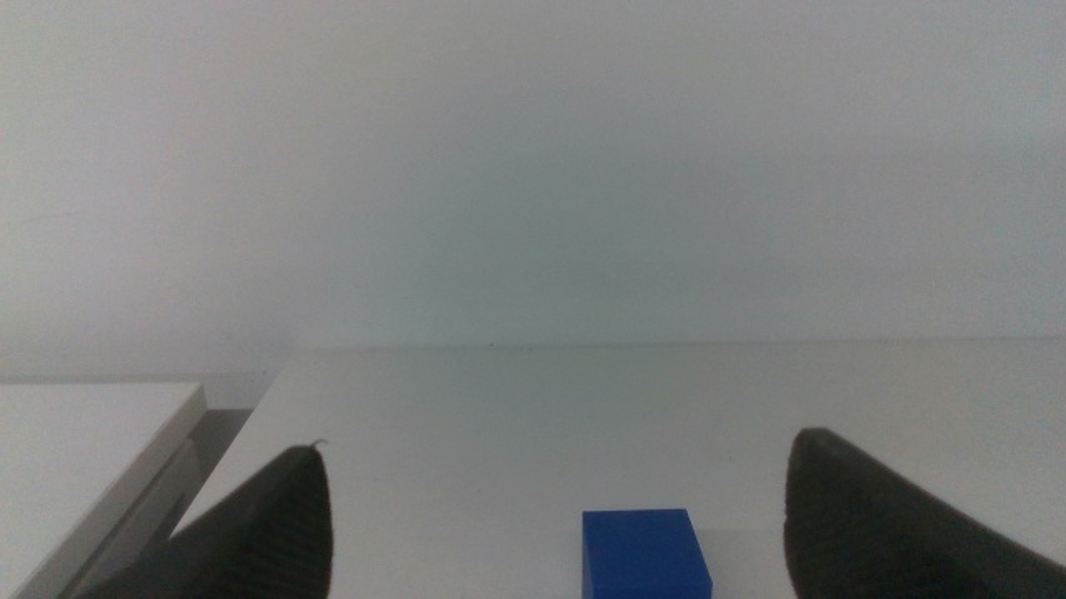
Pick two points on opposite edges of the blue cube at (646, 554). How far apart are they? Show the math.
True span ≈ 5.3 cm
Opposite edges: (582, 554), (702, 554)
Span in pixels = 702 − 582 = 120 px
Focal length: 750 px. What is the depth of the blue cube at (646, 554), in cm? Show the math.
Distance from the camera = focal length × true span / span in pixels = 750 × 5.3 / 120 = 33.1 cm
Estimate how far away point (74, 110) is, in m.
0.582
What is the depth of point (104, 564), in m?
0.449
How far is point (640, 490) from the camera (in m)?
0.465
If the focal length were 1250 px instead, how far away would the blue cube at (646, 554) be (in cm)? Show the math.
Distance from the camera = focal length × true span / span in pixels = 1250 × 5.3 / 120 = 55.2 cm
